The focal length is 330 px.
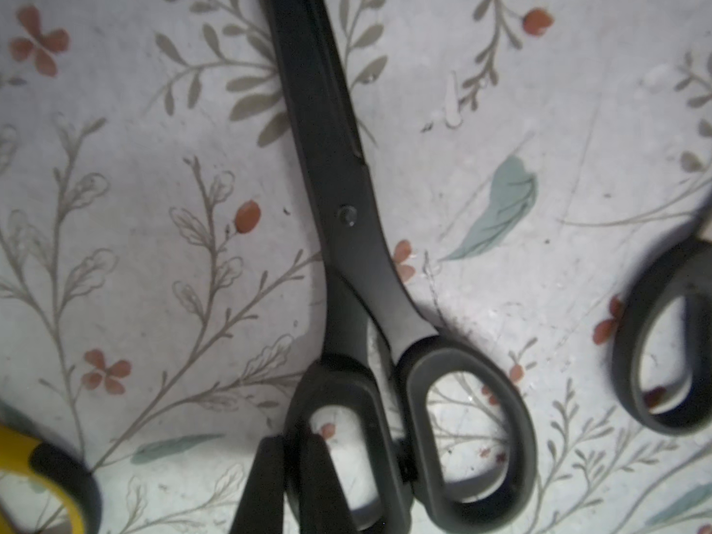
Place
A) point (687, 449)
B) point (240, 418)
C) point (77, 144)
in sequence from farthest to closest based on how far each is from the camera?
point (687, 449) → point (240, 418) → point (77, 144)

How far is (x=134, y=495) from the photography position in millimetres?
90

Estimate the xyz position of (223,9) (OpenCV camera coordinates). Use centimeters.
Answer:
(-2.9, -5.2, 6.7)

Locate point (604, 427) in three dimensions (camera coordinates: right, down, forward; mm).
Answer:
(74, 46, 112)

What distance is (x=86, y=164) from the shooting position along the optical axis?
0.07 meters

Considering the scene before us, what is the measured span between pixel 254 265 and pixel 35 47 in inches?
2.59

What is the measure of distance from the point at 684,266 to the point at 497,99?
2.38 inches

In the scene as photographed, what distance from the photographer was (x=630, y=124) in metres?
0.09

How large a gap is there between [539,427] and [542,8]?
104 millimetres

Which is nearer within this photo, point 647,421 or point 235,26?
point 235,26

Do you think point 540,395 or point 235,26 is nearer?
point 235,26

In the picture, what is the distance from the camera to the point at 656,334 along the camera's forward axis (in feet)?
0.34

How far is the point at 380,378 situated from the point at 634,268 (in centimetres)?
7.2

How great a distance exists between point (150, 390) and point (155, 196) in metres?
0.05

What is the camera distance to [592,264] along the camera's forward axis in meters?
0.10

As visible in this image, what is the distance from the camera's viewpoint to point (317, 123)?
73mm

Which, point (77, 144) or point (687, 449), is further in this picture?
point (687, 449)

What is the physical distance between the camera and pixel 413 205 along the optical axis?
8.4cm

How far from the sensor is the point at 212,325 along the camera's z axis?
3.28 inches

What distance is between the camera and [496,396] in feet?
0.33

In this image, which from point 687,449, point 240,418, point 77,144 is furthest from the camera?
point 687,449

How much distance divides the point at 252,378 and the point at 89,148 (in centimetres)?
6.9

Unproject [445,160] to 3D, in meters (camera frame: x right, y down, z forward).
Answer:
(0.021, -0.024, 0.083)
